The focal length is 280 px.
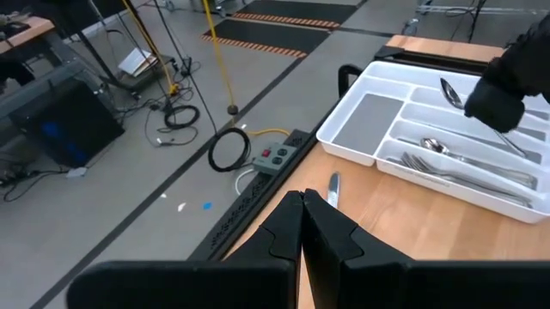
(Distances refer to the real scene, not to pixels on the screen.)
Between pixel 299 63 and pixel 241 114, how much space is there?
743mm

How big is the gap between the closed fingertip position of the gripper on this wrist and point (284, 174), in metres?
0.45

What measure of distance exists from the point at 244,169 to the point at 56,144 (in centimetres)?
137.5

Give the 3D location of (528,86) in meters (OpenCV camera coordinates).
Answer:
(0.305, -0.086, 0.334)

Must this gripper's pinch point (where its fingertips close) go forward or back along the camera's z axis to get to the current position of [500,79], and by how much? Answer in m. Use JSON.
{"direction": "forward", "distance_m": 0.247}

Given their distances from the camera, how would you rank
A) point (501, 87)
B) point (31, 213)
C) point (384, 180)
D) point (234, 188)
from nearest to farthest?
point (501, 87)
point (384, 180)
point (234, 188)
point (31, 213)

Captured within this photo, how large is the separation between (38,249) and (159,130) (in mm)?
1084

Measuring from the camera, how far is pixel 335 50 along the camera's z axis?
2429 mm

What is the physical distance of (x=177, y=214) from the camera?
1.65 meters

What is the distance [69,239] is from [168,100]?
4.214 ft

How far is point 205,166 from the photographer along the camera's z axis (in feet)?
6.11

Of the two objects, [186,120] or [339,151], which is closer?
[339,151]

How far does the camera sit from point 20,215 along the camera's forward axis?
1.94m

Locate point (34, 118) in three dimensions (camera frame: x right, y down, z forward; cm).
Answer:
(-157.2, -24.9, 178.4)

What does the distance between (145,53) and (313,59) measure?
167.7 centimetres

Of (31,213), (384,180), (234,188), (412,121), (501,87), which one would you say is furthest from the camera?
(31,213)

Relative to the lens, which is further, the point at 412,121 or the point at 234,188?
the point at 234,188

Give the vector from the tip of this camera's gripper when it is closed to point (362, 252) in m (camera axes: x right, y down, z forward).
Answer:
(0.008, 0.002, -0.049)

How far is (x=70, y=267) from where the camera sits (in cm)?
156.8

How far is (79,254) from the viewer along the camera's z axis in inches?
63.49

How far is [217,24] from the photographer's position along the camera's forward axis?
3.37 m

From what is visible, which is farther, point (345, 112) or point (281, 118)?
point (281, 118)

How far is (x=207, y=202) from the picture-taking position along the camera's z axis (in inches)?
65.14

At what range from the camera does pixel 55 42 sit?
2.09 metres

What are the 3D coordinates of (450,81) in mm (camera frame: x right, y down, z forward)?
(386, -168, 614)

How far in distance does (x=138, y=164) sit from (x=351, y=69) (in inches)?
70.30

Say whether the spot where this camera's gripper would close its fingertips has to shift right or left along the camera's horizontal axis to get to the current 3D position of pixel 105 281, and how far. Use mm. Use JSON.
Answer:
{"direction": "left", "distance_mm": 31}
